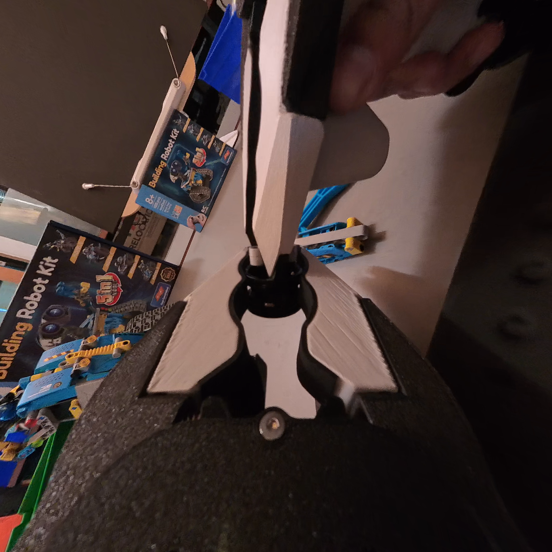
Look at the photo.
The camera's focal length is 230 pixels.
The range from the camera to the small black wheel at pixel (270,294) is 109 millimetres.
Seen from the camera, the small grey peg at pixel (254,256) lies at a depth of 109 millimetres.
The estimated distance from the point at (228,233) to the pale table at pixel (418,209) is 284 millimetres.
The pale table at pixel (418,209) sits 147 millimetres from the camera.
